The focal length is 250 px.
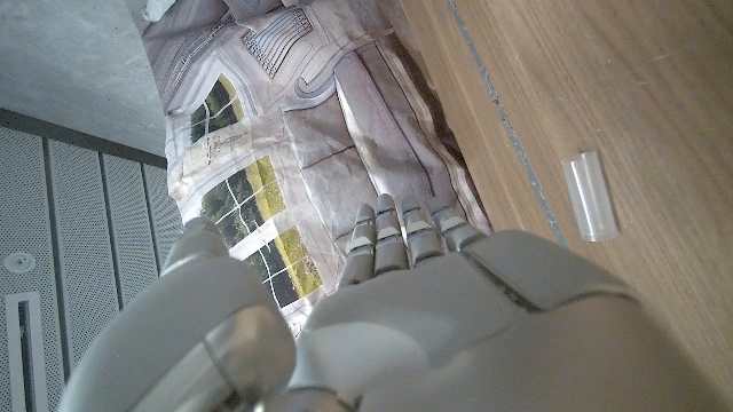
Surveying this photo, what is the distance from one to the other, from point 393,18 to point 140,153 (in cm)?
157.2

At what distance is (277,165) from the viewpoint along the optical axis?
0.635 m

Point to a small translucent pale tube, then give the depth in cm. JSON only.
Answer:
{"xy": [590, 196], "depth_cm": 19.7}

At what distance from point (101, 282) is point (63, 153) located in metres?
0.565

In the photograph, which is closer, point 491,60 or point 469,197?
point 491,60

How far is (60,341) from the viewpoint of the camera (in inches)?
36.87

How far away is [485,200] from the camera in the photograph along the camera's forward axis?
52.2 cm

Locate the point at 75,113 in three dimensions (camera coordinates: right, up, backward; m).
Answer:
(-1.277, 0.407, -1.139)

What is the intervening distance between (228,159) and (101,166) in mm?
1110

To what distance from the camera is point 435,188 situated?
0.594 meters

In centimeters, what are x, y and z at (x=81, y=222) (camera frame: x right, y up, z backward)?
(-121.6, -3.9, -111.1)

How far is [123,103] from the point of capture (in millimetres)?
1168

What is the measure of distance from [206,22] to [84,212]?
38.48 inches

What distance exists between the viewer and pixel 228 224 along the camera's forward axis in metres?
0.655

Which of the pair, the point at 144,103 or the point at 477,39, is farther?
the point at 144,103

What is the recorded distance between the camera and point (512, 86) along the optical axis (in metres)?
0.274

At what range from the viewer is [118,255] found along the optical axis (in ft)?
3.886

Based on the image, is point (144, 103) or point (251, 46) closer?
point (251, 46)
